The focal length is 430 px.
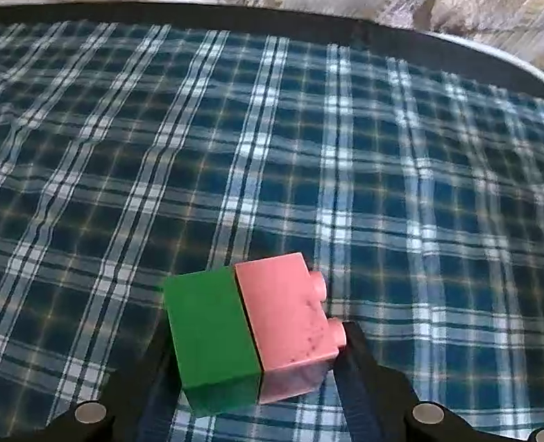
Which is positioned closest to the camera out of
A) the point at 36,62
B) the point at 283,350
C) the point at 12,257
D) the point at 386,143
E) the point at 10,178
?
the point at 283,350

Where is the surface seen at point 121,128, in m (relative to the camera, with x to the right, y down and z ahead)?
(-0.072, -0.044, 0.192)

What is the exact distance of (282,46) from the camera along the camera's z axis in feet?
0.81

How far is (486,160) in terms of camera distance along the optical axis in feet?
0.68

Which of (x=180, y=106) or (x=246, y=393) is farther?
(x=180, y=106)

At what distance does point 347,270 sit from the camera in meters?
0.16

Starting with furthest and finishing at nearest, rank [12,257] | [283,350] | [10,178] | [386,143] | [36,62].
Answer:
1. [36,62]
2. [386,143]
3. [10,178]
4. [12,257]
5. [283,350]

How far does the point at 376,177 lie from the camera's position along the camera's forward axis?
187mm

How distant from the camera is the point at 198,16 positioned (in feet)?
0.87

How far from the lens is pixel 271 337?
10.0 centimetres

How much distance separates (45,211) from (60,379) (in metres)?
0.07

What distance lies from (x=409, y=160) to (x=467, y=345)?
0.09 metres

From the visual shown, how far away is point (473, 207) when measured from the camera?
0.604 ft

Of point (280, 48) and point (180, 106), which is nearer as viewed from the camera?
point (180, 106)

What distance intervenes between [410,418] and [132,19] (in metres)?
0.28

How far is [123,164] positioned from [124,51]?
0.10 metres

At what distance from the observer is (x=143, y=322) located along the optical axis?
5.41 inches

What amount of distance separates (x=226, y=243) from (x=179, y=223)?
0.067 feet

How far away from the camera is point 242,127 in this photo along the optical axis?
19.9 centimetres

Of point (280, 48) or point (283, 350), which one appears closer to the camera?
point (283, 350)

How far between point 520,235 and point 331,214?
0.308 feet

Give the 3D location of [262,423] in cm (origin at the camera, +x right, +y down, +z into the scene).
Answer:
(-0.3, 6.2, 12.1)

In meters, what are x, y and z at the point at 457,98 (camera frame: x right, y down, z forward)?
(0.114, -0.075, 0.238)
